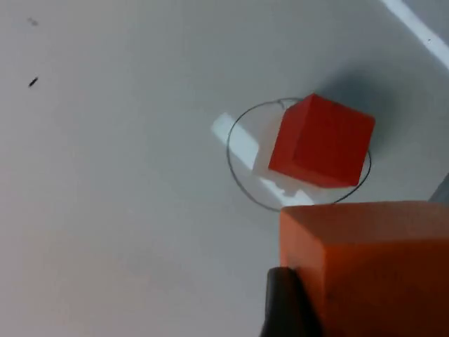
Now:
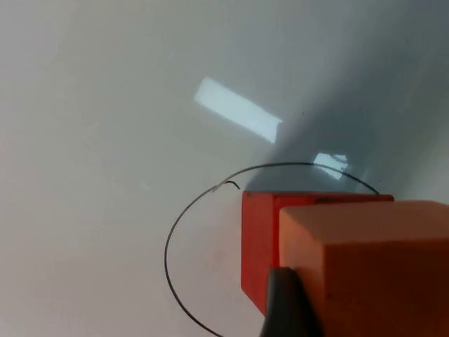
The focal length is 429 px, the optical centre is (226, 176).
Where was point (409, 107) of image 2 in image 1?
[392, 99]
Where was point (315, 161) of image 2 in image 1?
hidden
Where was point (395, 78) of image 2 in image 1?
[388, 79]
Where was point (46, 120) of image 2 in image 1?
[181, 38]
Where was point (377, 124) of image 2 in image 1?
[371, 102]
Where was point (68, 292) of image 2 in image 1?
[165, 140]
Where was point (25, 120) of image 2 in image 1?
[169, 35]
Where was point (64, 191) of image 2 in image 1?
[179, 81]
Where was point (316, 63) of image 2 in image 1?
[343, 55]
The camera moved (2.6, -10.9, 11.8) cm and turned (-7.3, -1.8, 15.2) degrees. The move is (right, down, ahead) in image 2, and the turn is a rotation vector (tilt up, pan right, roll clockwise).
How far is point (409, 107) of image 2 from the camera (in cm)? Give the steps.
Match in image 1: (392, 99)
Lens distortion: small
Without the rotation = (392, 99) rotated by (7.3, 1.8, -15.2) degrees = (379, -5)
Shift in y = -5 − 107 = -112 px
Pixels from centre = -5 − 176 = -181 px
Depth = (focal length × move down − pixels from centre × move ahead) / shift = (429 × (-10.9) − (-181) × 11.8) / (-112) = (-4676.1 − (-2135.8)) / (-112) = -2540.3 / (-112) = 22.7 cm
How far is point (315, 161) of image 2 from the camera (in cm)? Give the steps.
Match in image 1: hidden, so can't triangulate
Depth by eye ≈ 22.0 cm
